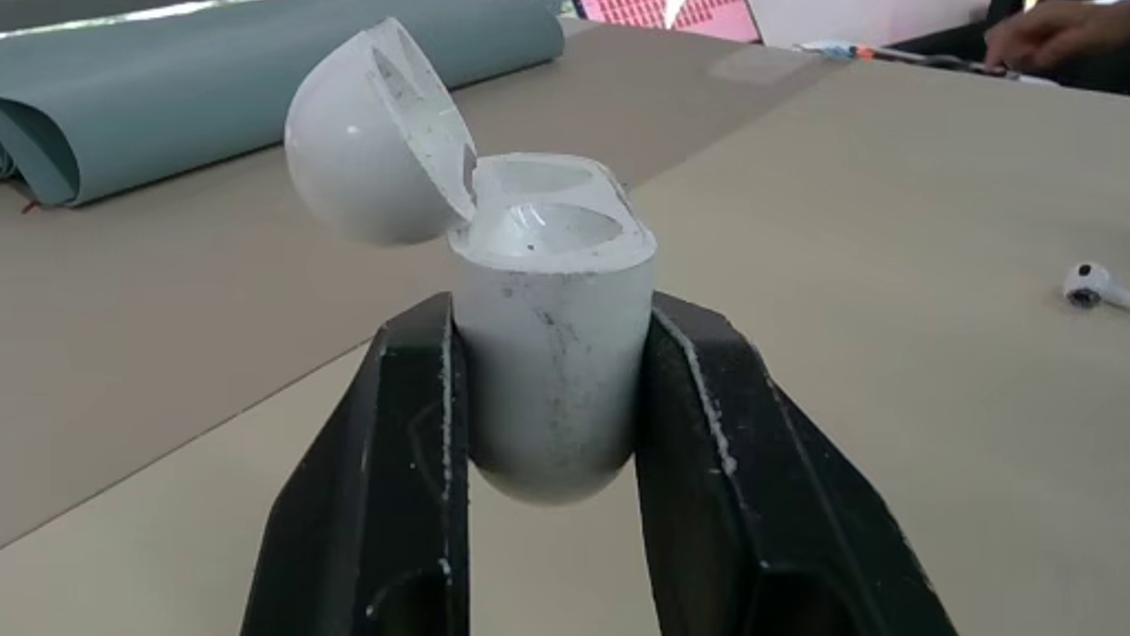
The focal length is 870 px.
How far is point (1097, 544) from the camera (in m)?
0.199
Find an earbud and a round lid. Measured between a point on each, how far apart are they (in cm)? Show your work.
Earbud: at (1089, 288), depth ≈ 28.7 cm
Round lid: at (378, 144), depth ≈ 7.8 cm
Gap across the image ≈ 21.6 cm
Depth gap = 28.7 - 7.8 = 20.9 cm
Total distance = √(gap across the image² + depth gap²) = √(21.6² + 20.9²) = 30.1 cm
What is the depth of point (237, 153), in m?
0.457
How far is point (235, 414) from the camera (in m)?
0.254
